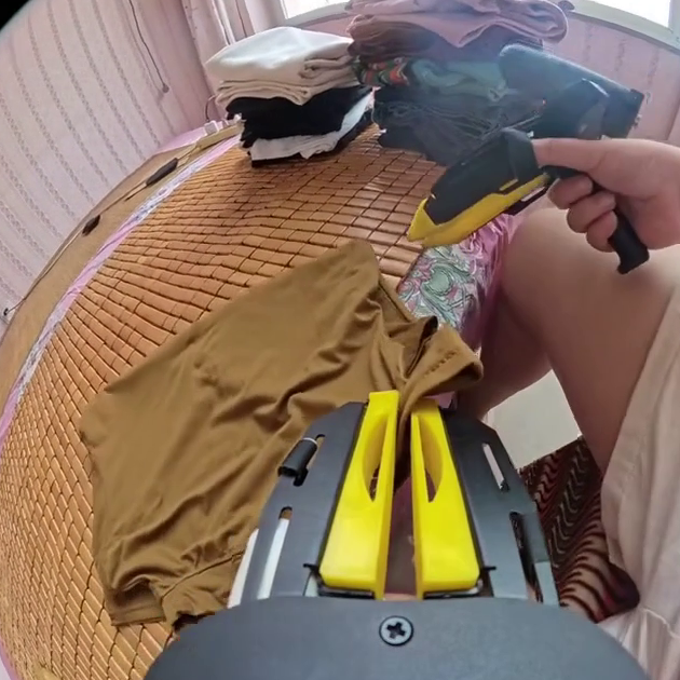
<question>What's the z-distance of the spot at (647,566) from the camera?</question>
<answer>Maybe 3.4 in.</answer>
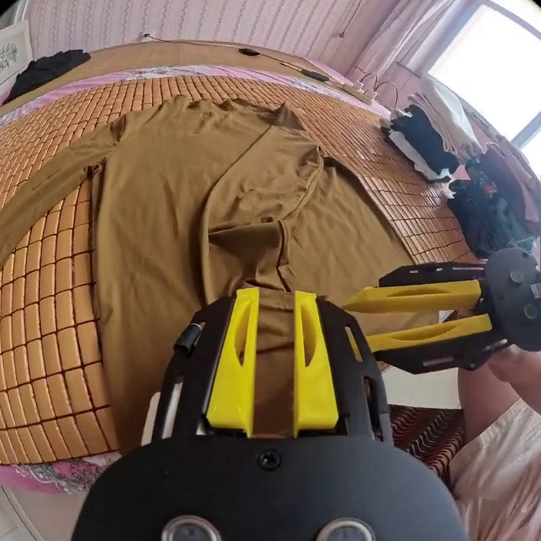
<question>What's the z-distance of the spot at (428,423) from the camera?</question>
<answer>Maybe 11.9 in.</answer>
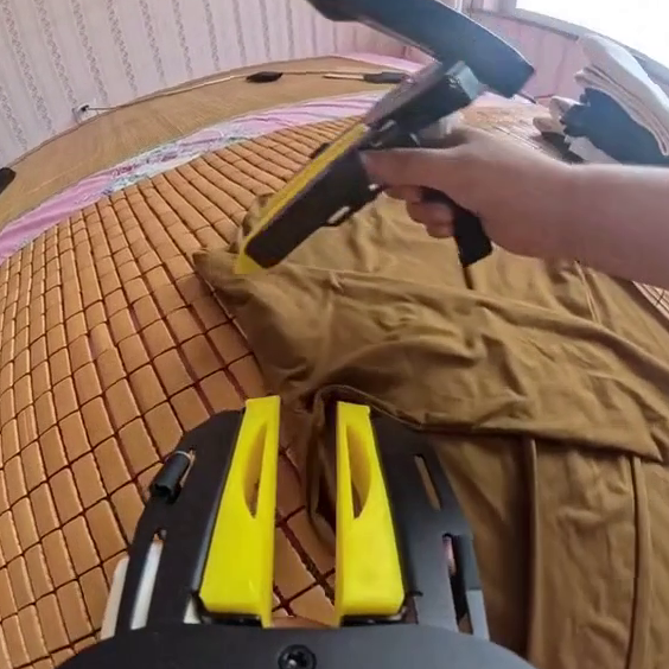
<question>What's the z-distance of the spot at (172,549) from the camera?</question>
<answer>Maybe 2.3 in.</answer>
